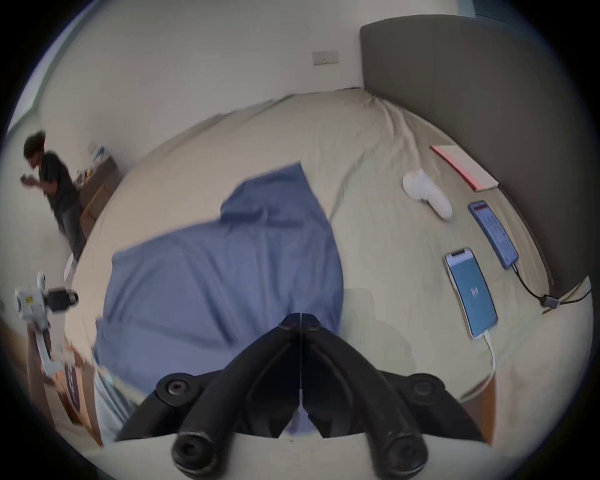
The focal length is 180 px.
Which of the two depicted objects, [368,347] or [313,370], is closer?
[313,370]

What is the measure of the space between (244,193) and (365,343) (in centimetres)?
37.0

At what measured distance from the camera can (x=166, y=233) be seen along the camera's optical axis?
388 millimetres

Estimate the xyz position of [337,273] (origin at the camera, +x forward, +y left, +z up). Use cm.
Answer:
(25.6, -5.5, -4.9)

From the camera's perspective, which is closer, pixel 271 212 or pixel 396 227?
pixel 396 227

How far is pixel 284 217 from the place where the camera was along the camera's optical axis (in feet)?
1.097

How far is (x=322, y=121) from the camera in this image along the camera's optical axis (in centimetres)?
59.9

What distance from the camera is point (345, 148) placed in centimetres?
46.0

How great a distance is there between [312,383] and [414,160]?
0.533 meters

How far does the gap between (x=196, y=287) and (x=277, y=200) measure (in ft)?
0.760

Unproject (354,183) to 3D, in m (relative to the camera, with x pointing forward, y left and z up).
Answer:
(0.372, -0.122, 0.126)

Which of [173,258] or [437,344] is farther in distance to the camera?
[173,258]

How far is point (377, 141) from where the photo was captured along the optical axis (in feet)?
1.533

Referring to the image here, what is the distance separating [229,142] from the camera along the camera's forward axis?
24.76 inches

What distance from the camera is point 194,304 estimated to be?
0.264 m

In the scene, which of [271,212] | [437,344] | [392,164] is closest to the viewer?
[437,344]

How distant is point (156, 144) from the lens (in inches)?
39.93

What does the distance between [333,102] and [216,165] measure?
2.339ft

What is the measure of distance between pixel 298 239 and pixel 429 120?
72.0 cm

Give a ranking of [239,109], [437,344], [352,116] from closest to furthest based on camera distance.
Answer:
[437,344]
[352,116]
[239,109]

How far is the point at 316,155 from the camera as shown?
45.6 cm

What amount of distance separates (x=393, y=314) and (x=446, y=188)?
340 mm

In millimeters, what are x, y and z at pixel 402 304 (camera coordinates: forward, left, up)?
(220, -150, -94)
